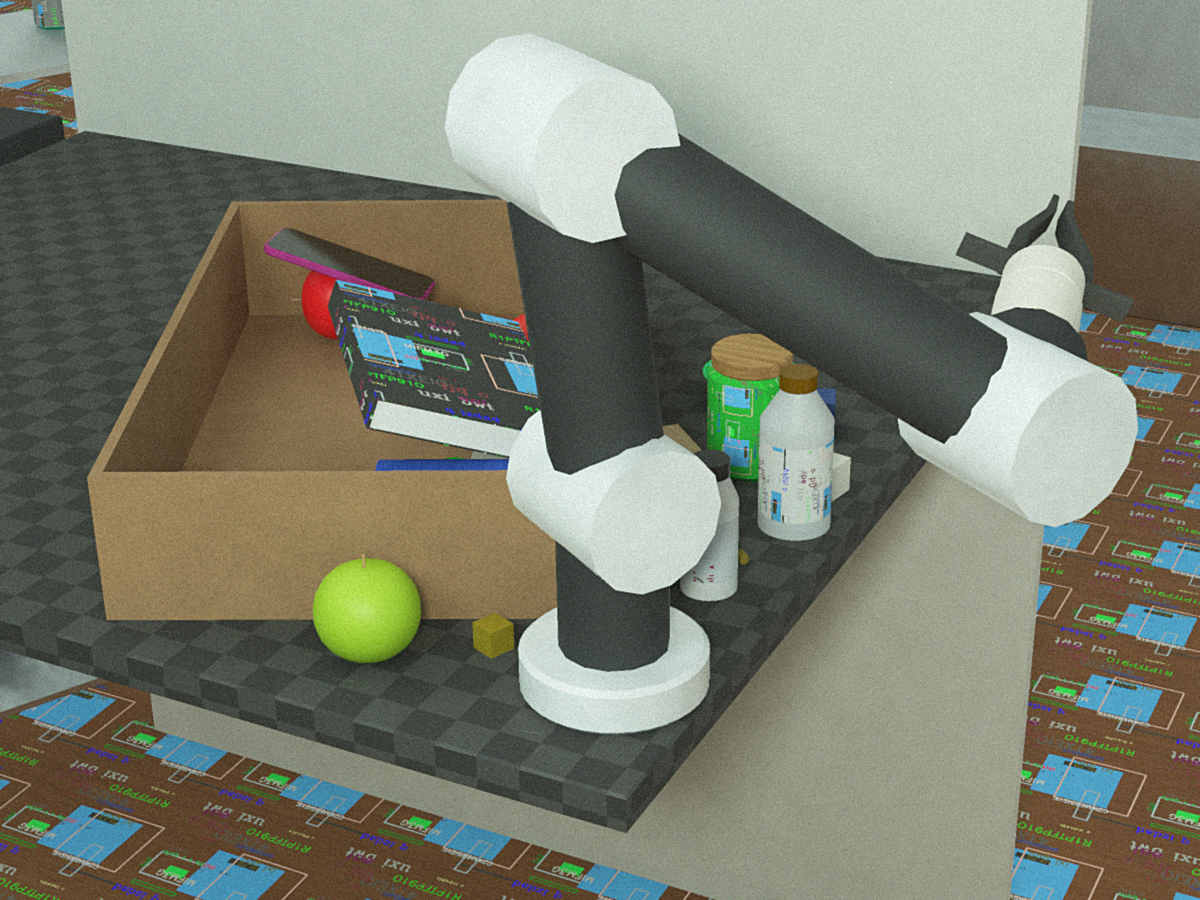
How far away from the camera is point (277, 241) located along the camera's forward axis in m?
1.967

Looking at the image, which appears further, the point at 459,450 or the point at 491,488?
the point at 459,450

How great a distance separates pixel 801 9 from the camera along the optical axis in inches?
84.59

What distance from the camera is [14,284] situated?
2.183 meters

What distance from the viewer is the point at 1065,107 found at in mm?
2063

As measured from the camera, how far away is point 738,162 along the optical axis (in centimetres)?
225.3

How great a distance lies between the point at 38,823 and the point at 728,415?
1.543m

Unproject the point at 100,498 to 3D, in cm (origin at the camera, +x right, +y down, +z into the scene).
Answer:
(-36.4, 3.5, 151.6)

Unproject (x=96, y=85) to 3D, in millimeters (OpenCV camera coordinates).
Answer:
(-636, -460, 2624)

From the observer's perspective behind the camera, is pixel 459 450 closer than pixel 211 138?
Yes

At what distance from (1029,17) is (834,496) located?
0.610 m

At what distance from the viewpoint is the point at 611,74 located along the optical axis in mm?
1217

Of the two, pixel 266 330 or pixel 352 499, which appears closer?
pixel 352 499

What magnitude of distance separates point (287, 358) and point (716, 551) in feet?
1.981

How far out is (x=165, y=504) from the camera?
4.979 ft

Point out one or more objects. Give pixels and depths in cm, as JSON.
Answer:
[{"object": "bottle", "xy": [795, 458], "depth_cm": 162.7}, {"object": "phone", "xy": [347, 264], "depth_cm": 197.1}]

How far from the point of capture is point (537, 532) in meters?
1.523

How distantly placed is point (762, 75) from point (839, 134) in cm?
10.3
